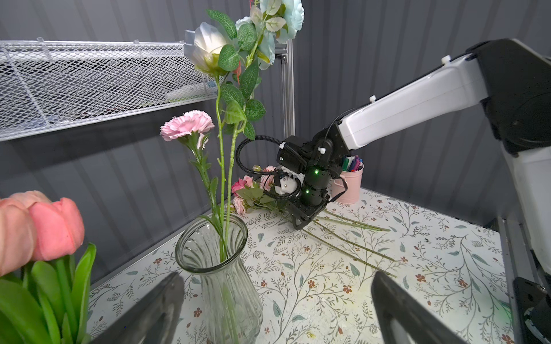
- The vase right of hand?
[1] Yes [2] No
- [2] No
- The gripper stays where it is. In which sideways direction in the picture should the ruffled pink flower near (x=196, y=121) be moved to line up with it?
[1] right [2] left
- [1] right
- Toward the ruffled pink flower in the image: is the vase moved up or down?
[1] up [2] down
- [1] up
